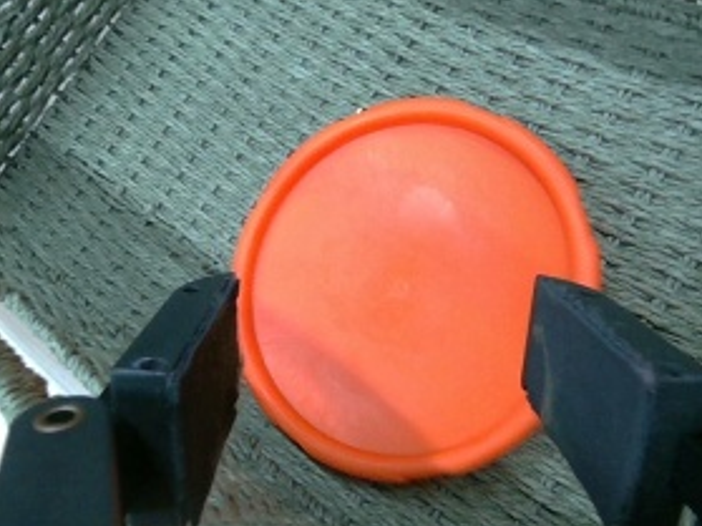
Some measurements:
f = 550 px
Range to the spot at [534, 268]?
roughly 20.8 cm
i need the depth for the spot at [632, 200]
roughly 22.0 cm
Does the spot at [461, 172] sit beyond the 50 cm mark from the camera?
no
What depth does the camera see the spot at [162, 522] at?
roughly 7.3 cm
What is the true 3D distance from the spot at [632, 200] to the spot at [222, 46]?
roughly 22.9 cm
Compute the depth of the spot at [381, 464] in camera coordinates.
roughly 20.2 cm
